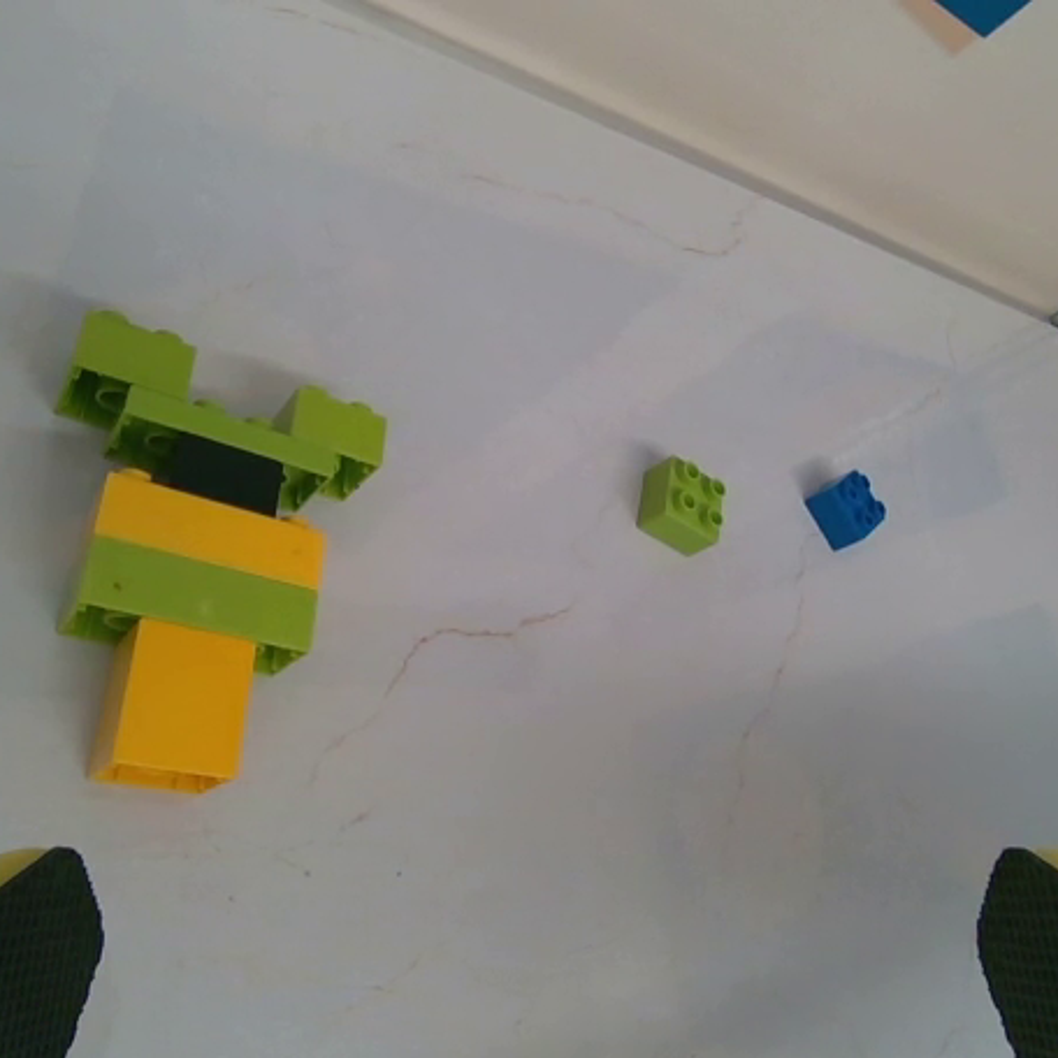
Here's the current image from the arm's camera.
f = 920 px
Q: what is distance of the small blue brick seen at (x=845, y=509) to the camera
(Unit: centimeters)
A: 46.8 centimeters.
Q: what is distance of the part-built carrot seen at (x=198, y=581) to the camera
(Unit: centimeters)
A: 24.5 centimeters.
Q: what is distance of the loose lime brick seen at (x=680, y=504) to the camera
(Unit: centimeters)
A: 38.7 centimeters.
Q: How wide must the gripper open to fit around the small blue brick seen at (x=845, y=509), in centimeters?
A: 3.5 centimeters.
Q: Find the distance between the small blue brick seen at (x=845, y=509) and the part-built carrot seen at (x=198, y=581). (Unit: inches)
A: 13.3 inches.
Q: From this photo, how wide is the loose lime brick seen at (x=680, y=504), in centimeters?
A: 3.5 centimeters.
